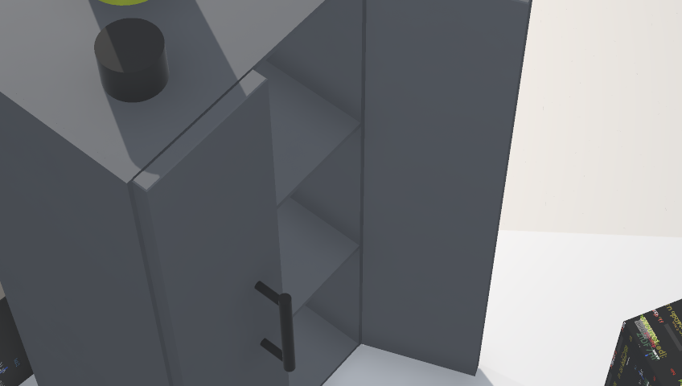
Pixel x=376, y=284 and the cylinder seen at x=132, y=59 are 0.5 m apart.
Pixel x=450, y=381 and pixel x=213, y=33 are 0.6 m apart.
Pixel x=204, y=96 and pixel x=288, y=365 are 0.3 m apart.
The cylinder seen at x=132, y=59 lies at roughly 1.1 m from the camera.
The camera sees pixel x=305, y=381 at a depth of 1.6 m.
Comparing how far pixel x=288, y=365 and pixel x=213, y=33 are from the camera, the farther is pixel x=288, y=365.
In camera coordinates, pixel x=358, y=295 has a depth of 1.6 m.
